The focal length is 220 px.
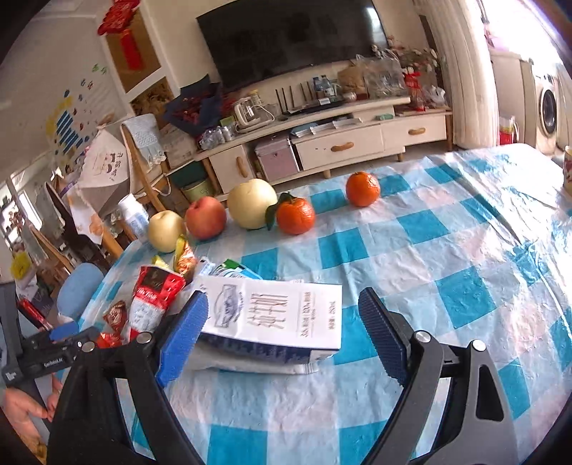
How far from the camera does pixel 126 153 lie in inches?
40.17

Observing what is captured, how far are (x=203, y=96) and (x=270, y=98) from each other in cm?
47.1

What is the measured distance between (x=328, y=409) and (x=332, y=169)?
143.4cm

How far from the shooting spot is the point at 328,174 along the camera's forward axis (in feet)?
4.491

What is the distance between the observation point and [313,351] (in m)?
0.143

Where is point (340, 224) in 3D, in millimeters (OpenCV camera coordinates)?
(80, -12, 294)

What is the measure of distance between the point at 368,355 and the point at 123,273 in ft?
1.672

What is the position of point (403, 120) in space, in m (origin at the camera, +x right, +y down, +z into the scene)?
(0.773, -0.723, 1.104)

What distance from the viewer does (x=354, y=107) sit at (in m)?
1.113

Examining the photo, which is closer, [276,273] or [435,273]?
[435,273]

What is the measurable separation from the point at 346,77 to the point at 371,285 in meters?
1.528

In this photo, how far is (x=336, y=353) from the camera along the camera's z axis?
0.164m

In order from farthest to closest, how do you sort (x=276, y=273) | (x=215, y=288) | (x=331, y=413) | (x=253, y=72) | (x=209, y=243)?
1. (x=253, y=72)
2. (x=209, y=243)
3. (x=276, y=273)
4. (x=215, y=288)
5. (x=331, y=413)

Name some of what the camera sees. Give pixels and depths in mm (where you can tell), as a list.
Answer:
- mug [567,171]
- red snack bag [154,297]: 219 mm
- flattened white milk carton [272,318]: 159 mm

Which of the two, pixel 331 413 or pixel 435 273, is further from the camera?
pixel 435 273

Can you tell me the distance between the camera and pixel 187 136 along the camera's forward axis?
1351 millimetres

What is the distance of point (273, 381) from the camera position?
0.524 ft

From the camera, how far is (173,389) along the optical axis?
169 millimetres
